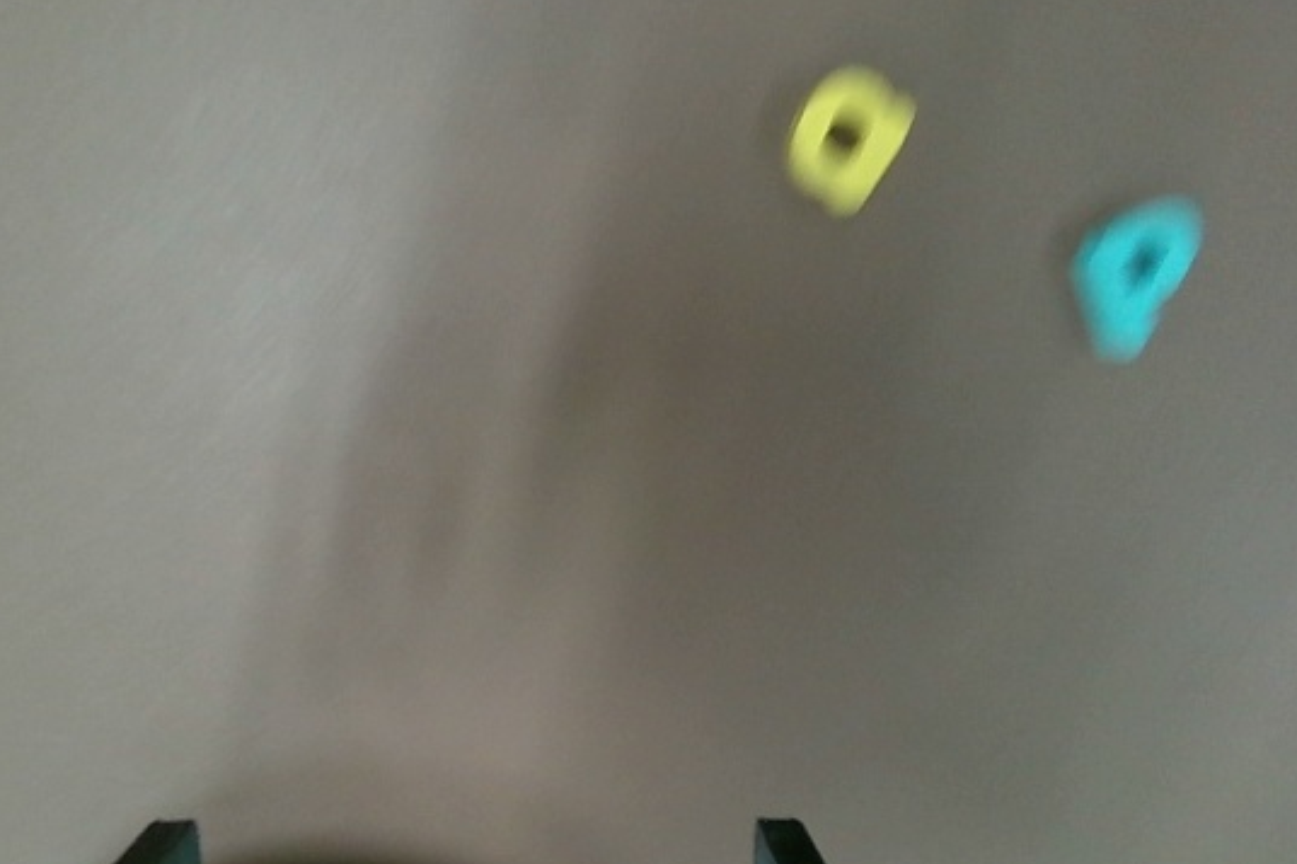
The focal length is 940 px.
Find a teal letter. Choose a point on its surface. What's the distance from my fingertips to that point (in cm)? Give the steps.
Where the fingertips would meet: pixel (481, 839), depth ≈ 16.4 cm
Teal letter: pixel (1138, 274), depth ≈ 24.0 cm
Ahead = object depth − fingertip depth = 24.0 − 16.4 = 7.6 cm
Right of the fingertips ≈ 16.5 cm
Down from the fingertips ≈ -11.7 cm
Straight-line distance = √(ahead² + right² + down²) = √(7.6² + 16.5² + (-11.7)²) = 21.6 cm
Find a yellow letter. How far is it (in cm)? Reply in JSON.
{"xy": [852, 139], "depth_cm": 22.7}
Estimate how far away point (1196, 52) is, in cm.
22.7
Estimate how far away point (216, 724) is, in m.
0.259
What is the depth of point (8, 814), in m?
0.263
